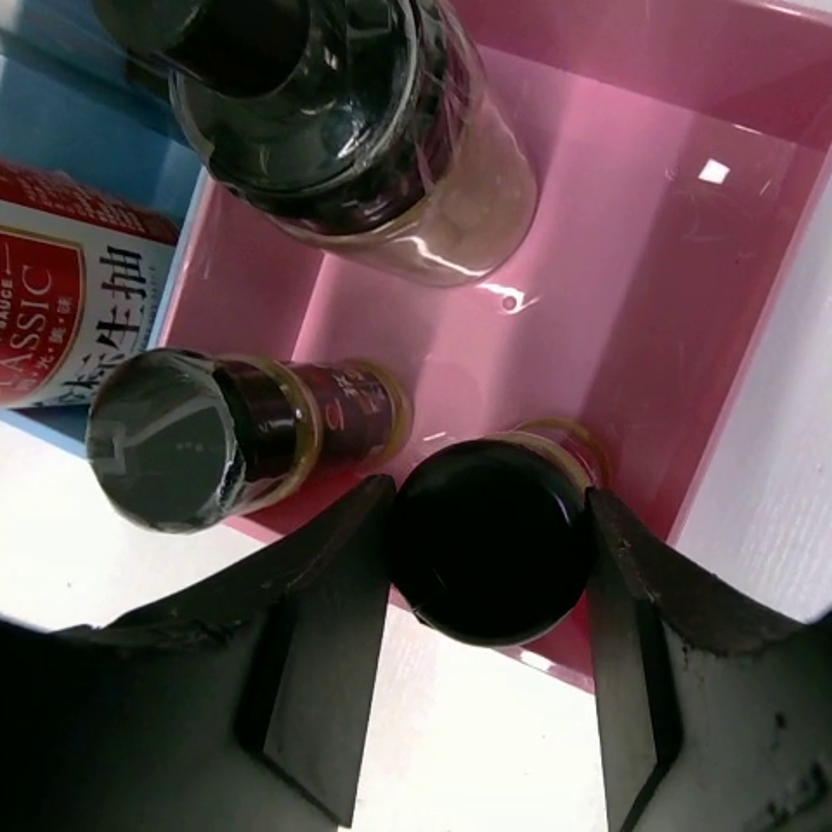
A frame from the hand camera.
**Question:** If you measured straight from the spice jar at (x=198, y=441) to the pink tray at (x=680, y=122) with a ruler, what would you get in cm? Roughly is fine.
**Answer:** 18 centimeters.

**Question:** Is the pink tray farther from the camera than the spice jar at (x=198, y=441), or is it the other way around?
**Answer:** The pink tray.

**Question:** the spice jar at (x=198, y=441), width
Answer in cm. Roughly is fine.
**Answer:** 4 centimeters.

